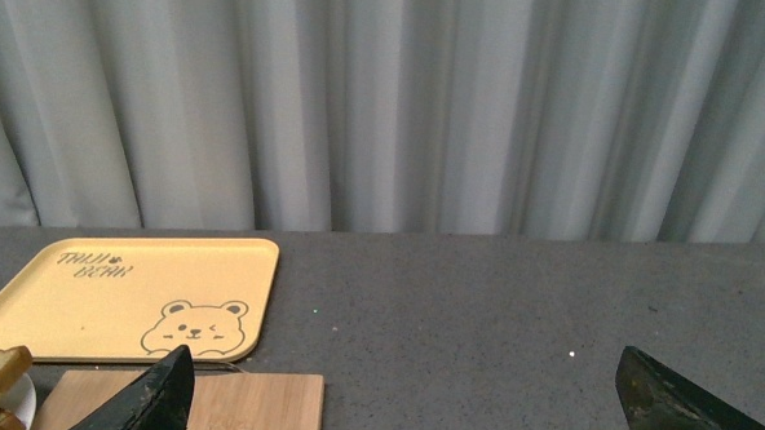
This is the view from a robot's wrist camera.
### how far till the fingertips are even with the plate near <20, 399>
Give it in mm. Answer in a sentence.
The fingertips would draw level with the plate near <20, 399> after a forward move of 226 mm.

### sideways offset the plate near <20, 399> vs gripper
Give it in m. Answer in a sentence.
The left-right offset of the plate near <20, 399> with respect to the end effector is 0.286 m to the left.

